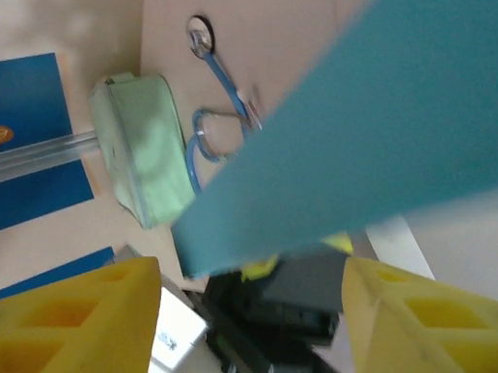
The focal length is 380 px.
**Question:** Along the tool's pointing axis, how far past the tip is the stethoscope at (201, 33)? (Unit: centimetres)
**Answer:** 32.7 centimetres

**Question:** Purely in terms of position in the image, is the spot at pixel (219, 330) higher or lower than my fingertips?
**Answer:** lower

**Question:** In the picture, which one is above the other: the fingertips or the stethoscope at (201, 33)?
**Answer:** the stethoscope at (201, 33)

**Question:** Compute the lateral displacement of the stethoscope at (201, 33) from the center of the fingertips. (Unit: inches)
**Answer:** 2.0 inches left

